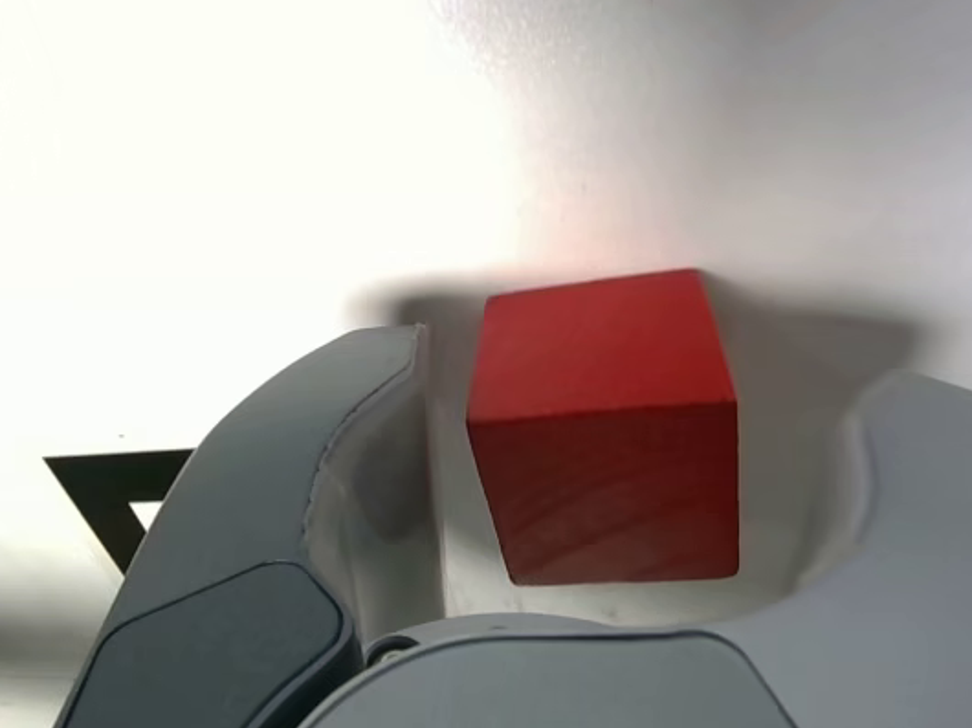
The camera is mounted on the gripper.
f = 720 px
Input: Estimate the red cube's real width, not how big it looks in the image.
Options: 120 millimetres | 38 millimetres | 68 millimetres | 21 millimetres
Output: 38 millimetres
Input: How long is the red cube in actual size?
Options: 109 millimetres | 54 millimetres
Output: 54 millimetres
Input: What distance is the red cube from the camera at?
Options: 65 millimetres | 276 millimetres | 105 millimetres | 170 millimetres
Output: 105 millimetres
